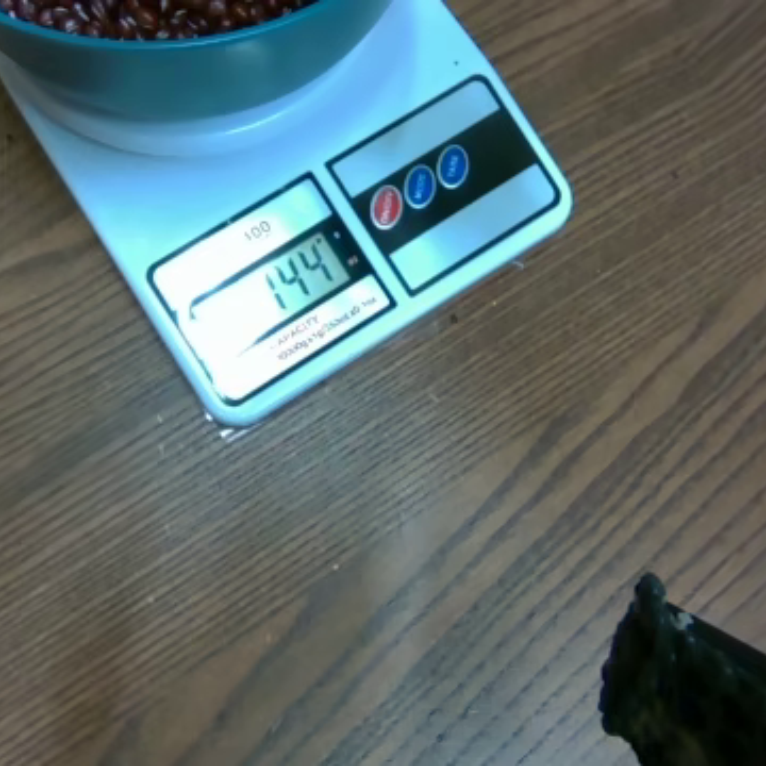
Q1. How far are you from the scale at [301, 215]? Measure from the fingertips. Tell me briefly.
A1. About 17.0 centimetres from the scale.

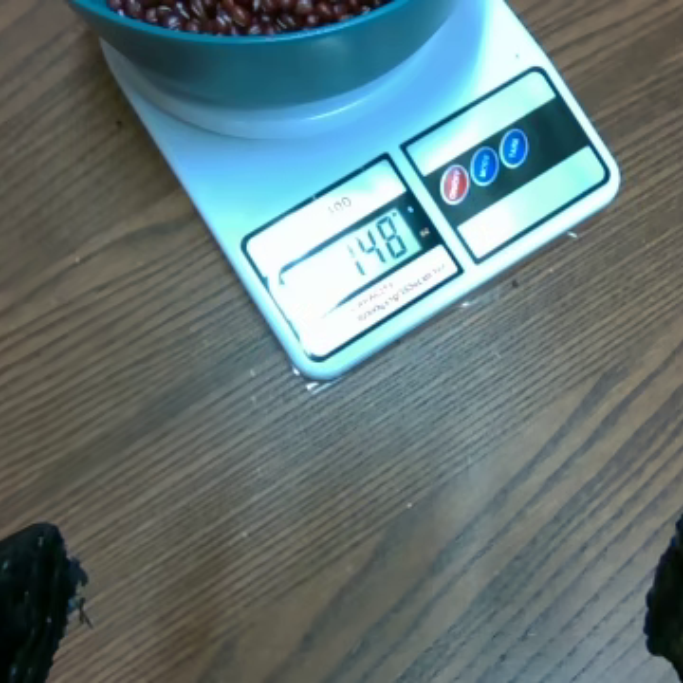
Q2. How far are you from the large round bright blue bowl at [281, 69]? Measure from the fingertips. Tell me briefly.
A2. About 14.1 centimetres from the large round bright blue bowl.

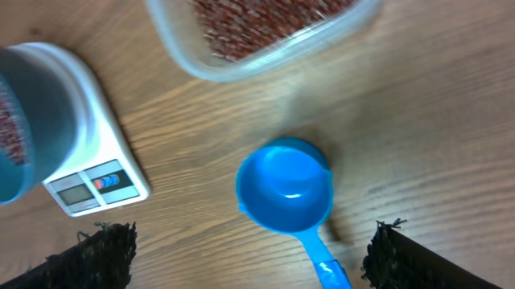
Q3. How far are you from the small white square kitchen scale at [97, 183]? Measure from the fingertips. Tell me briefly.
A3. About 31.4 centimetres from the small white square kitchen scale.

